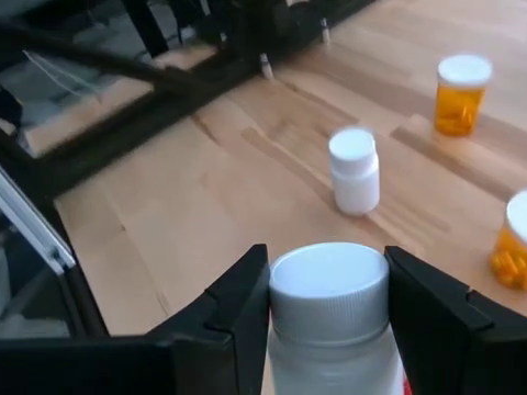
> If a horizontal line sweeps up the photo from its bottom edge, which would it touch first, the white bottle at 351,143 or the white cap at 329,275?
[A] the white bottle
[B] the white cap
B
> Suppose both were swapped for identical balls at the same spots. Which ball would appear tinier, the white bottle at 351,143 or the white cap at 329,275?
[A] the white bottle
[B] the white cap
A
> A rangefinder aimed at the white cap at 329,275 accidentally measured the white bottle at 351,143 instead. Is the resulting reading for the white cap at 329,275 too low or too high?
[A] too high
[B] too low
A
